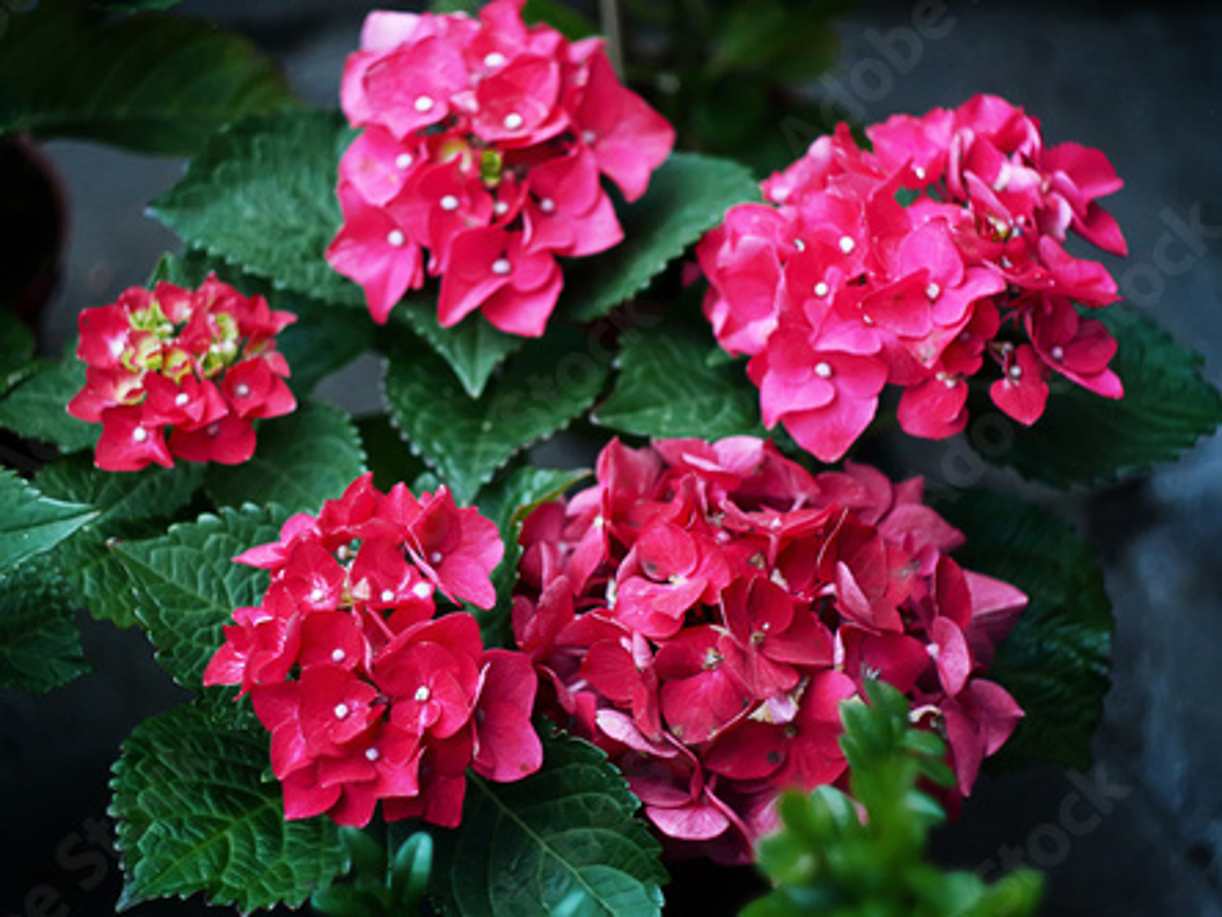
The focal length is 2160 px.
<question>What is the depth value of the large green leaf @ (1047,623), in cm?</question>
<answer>72.6</answer>
